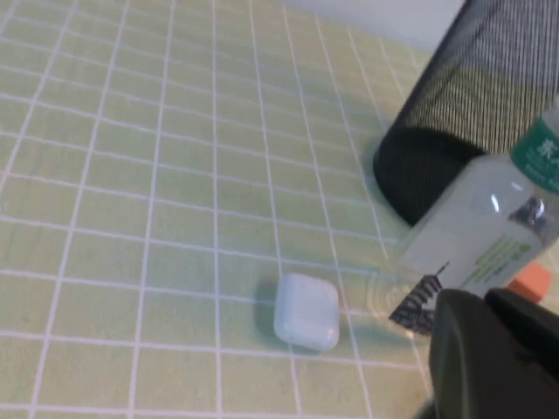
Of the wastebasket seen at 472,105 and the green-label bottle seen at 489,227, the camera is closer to the green-label bottle.
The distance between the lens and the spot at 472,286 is 0.333 m.
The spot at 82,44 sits 0.482 m from the camera.
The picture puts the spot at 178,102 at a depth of 0.476 m.
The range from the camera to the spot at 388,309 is 0.395 m.
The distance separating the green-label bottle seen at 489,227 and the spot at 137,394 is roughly 0.219 m.
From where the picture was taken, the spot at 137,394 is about 0.287 m away.
